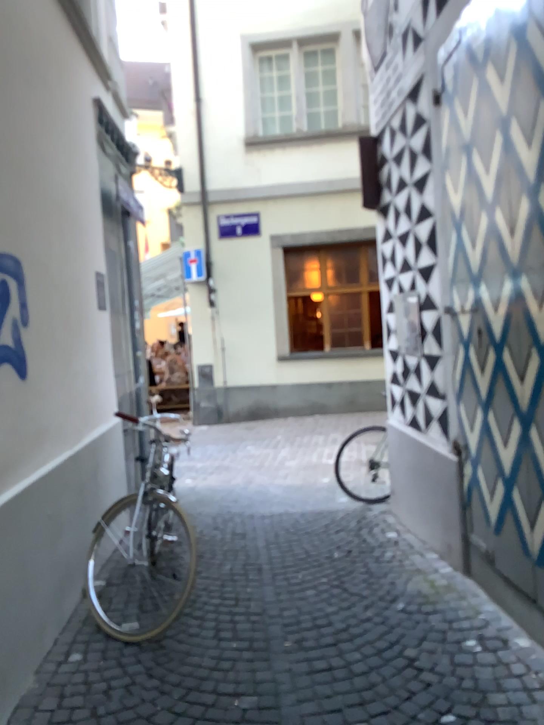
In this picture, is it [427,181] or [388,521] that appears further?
[388,521]

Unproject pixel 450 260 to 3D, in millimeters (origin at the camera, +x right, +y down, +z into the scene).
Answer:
(950, -497, 3164)

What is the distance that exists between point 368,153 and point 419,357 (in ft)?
5.77

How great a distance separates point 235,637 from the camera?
2818 mm

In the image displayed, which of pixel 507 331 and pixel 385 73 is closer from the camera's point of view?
pixel 507 331

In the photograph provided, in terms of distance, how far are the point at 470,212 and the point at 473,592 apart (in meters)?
1.88

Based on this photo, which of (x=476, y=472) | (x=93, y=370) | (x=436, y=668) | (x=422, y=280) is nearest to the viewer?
(x=436, y=668)

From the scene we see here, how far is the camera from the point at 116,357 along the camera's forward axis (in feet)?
16.1

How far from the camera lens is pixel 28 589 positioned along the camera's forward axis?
2467 mm

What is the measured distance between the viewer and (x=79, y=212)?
3.93m

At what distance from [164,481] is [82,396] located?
0.91 metres

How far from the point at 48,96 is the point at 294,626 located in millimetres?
3087

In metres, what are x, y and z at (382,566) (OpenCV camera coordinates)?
(0.66, 1.25, 3.54)

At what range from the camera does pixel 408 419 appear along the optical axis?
13.7 feet

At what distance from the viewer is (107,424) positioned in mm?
4406

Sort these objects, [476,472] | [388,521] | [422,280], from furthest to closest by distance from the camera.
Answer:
[388,521] → [422,280] → [476,472]

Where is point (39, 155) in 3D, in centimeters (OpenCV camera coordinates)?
(-119, -102, 308)

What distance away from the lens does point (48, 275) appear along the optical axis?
3.15m

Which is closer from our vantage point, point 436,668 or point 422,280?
point 436,668

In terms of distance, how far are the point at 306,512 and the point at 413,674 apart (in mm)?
2411

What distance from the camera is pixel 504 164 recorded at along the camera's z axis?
244 cm

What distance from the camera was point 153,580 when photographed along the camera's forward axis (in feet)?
9.57

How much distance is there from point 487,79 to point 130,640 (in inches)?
114
